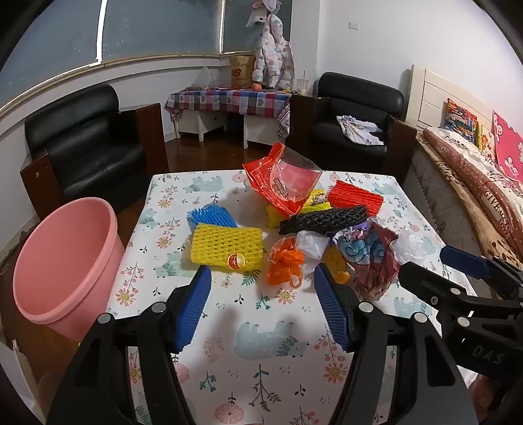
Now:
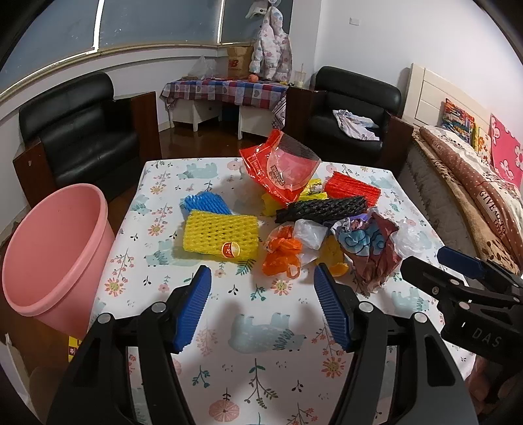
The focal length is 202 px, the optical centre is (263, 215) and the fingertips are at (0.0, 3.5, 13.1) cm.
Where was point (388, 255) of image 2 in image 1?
[389, 263]
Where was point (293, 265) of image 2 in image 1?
[295, 275]
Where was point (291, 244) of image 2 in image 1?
[293, 255]
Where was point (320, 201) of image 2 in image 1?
[322, 212]
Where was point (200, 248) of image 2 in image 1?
[206, 260]
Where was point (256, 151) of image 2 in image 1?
[259, 165]
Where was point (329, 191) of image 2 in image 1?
[333, 201]
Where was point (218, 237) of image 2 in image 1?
[224, 249]
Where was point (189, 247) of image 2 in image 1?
[196, 259]
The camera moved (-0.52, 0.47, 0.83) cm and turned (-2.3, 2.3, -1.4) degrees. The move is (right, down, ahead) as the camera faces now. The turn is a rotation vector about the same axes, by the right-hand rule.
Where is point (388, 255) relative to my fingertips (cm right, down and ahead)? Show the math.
Match in image 1: (389, 263)
Lens distortion: significant, but it mostly cancels in the depth
With the camera's turn undone = (389, 263) rotated by (2.3, -2.3, 1.4) degrees = (376, 256)
Disparity in x = 376 - 388 = -12 px
Pixels from centre = 376 - 263 = 113 px
Depth = (focal length * move right - pixels from centre * move ahead) / disparity = (202 * (-0.52) - 113 * 0.83) / (-12) = (-105.04 - 93.79) / (-12) = -198.83 / (-12) = 16.6 cm
Right of the camera ~ 12.3 cm
Down from the camera ~ 3.9 cm
From the fingertips = (right, down, depth) - fingertips = (12.3, 3.9, 16.6) - (0.0, 3.5, 13.1) = (12.3, 0.4, 3.5) cm
Would closing now pinch that exact spot? no
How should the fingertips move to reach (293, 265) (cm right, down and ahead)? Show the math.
Match in image 1: (295, 275)
Lens distortion: small
With the camera's turn undone = (295, 275) rotated by (2.3, -2.3, 1.4) degrees = (285, 267)
Disparity in x = 285 - 293 = -8 px, too small to triangulate
Depth by eye ~ 17.1 cm
Right of the camera ~ 2.6 cm
Down from the camera ~ 4.4 cm
From the fingertips = (right, down, depth) - fingertips = (2.6, 4.4, 17.1) - (0.0, 3.5, 13.1) = (2.6, 0.9, 4.0) cm
Would closing now pinch that exact spot? no
